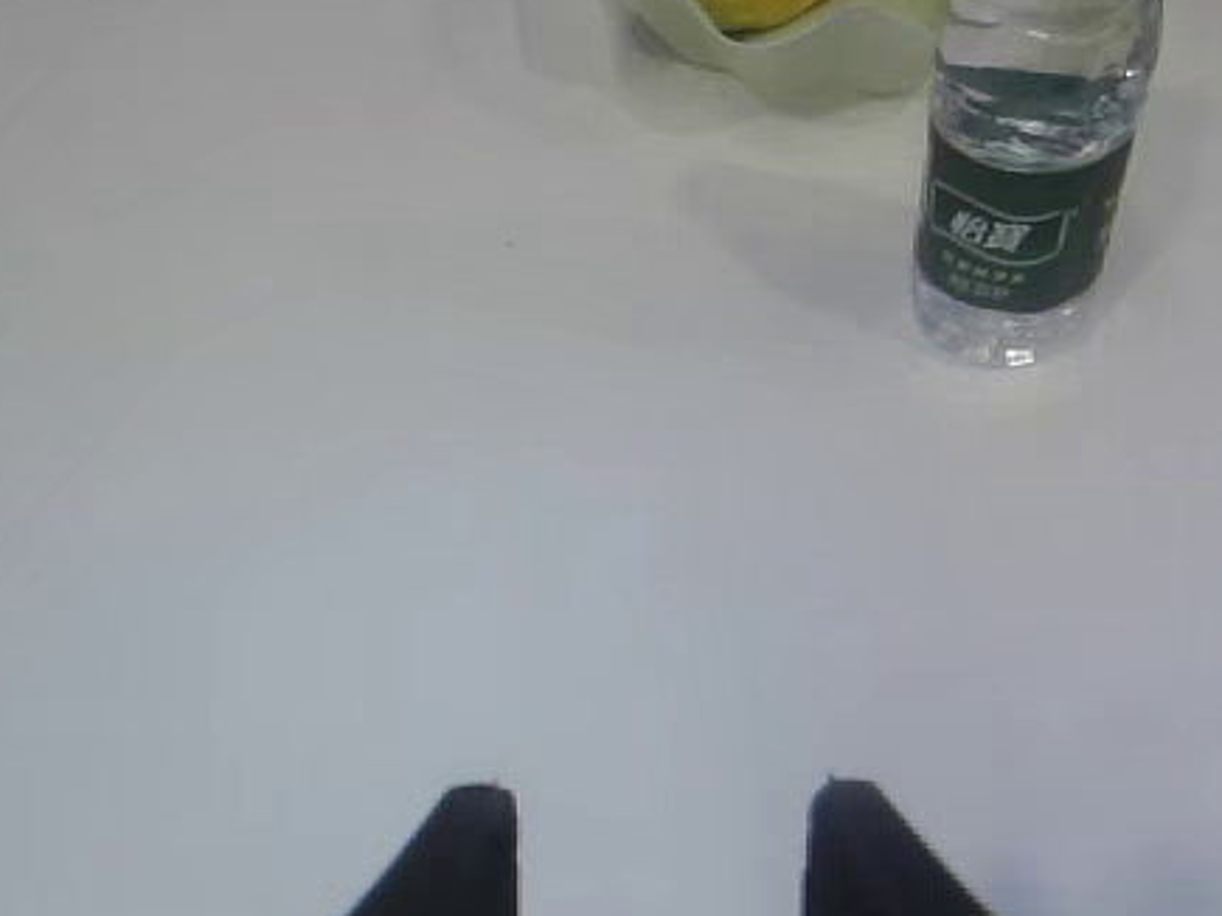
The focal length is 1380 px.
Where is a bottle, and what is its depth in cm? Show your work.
Pixel: (1026, 144)
Endpoints: (931, 93), (1130, 145)
Apparent size = √((1130 − 931)² + (145 − 93)²) = 206 px
Physical size ≈ 5.8 cm
Depth = focal length × physical size ÷ apparent size = 1380 × 5.8 ÷ 206 = 38.9 cm
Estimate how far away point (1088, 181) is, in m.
0.401
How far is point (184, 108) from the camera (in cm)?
57.8
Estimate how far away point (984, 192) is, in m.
0.407
